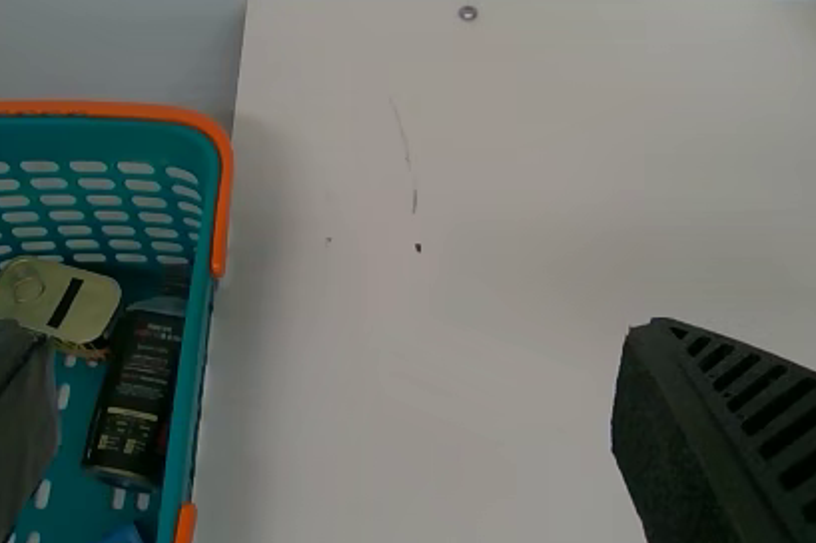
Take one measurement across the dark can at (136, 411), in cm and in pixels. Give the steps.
True span ≈ 12.3 cm
Edge pixels: (119, 483), (161, 309)
Span in pixels = sqrt((161 - 119)^2 + (483 - 309)^2) = 179 px
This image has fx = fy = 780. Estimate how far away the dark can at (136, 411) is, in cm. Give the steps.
Depth = focal length * true span / span in pixels = 780 * 12.3 / 179 = 53.6 cm
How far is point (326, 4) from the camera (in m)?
0.600
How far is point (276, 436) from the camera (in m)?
0.448
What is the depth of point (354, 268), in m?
0.497
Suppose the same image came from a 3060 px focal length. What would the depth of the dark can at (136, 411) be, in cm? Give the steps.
Depth = focal length * true span / span in pixels = 3060 * 12.3 / 179 = 210.3 cm
